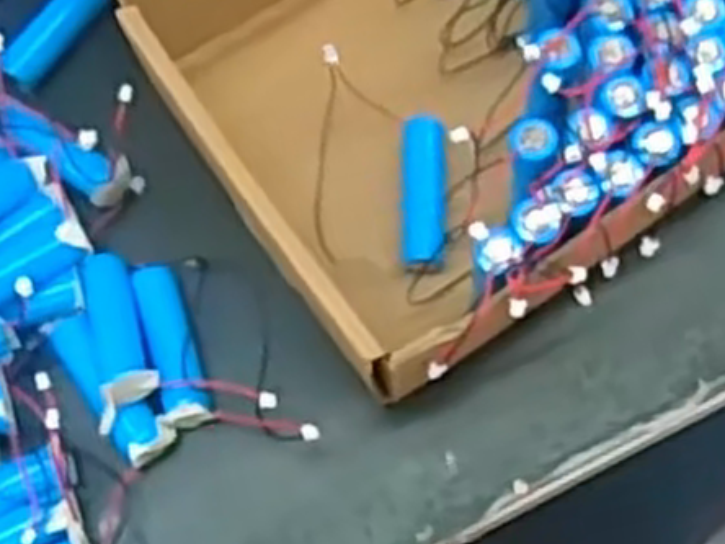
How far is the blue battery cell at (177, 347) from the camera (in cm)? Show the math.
Endpoints: (155, 264), (191, 428)
True size ≈ 5.2 cm
Apparent size = √((191 − 155)² + (428 − 264)²) = 168 px
Focal length ≈ 1300 px
Distance = focal length × true size ÷ apparent size = 1300 × 5.2 ÷ 168 = 40.2 cm
